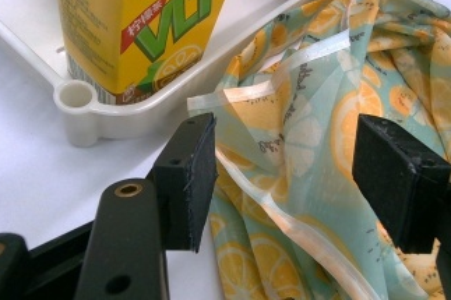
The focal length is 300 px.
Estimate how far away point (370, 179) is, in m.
0.09
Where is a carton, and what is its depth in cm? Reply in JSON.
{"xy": [141, 10], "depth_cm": 11.6}
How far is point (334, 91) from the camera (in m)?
0.13
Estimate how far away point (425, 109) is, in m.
0.28
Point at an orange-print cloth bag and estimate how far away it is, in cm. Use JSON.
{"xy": [384, 59], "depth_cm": 30.1}
